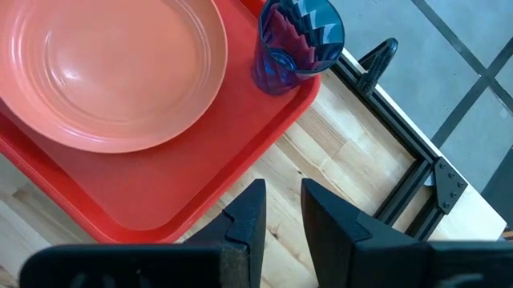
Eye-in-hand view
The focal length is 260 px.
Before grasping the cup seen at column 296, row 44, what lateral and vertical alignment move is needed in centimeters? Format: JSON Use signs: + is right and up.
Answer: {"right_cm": 3.2, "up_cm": 5.9}
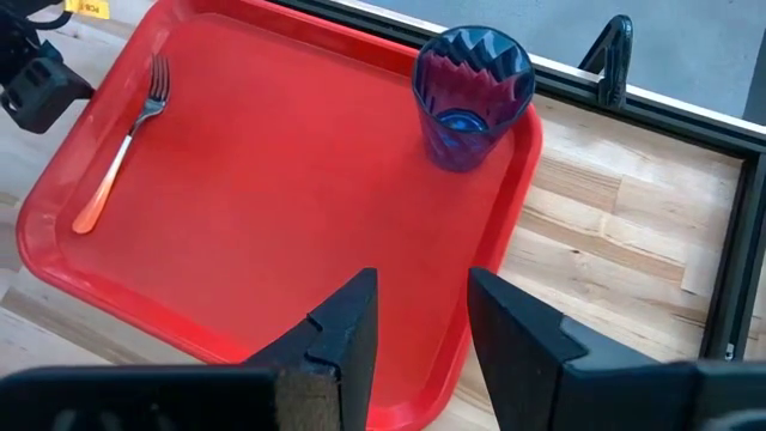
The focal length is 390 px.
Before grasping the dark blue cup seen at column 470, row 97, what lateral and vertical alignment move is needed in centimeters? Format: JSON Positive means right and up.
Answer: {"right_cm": 6.4, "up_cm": 3.3}
